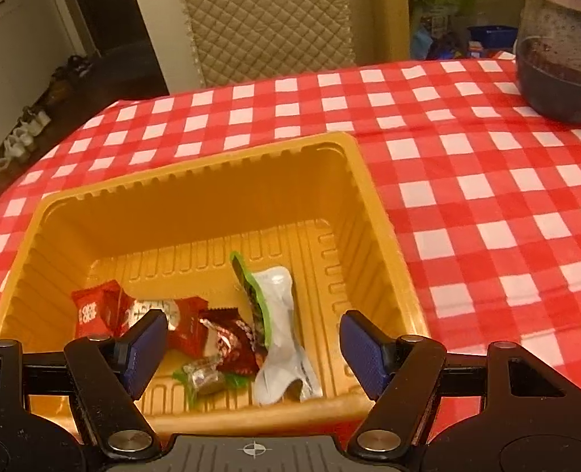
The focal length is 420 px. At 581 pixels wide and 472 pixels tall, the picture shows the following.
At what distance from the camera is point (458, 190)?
353 millimetres

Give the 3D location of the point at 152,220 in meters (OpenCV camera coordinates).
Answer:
(-0.115, -0.013, 0.342)

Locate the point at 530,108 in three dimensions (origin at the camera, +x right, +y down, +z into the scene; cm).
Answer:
(28.5, -14.5, 42.5)

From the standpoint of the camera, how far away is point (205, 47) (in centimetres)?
103.0

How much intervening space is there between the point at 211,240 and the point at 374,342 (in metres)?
0.27

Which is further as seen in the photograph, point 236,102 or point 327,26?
point 327,26

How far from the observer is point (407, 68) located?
20.07 inches

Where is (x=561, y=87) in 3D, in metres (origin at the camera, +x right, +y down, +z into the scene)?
(0.289, -0.150, 0.360)

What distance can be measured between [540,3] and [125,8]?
304.3cm

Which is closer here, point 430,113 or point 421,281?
point 421,281

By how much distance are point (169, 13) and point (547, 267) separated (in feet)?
4.26

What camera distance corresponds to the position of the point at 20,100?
2103mm

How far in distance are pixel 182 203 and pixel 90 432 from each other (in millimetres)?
286

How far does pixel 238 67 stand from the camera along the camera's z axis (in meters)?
1.08

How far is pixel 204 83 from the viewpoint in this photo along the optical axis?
42.82 inches

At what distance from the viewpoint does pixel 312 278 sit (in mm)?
316

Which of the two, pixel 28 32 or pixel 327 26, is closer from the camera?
pixel 327 26

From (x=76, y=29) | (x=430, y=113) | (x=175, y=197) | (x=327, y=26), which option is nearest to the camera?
(x=175, y=197)

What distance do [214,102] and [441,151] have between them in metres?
0.29

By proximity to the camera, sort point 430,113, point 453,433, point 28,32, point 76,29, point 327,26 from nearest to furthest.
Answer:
point 453,433
point 430,113
point 327,26
point 28,32
point 76,29

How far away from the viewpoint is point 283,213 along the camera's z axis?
1.142 ft

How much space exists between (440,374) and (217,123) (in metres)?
0.45

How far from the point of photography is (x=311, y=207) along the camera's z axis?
34.7 centimetres
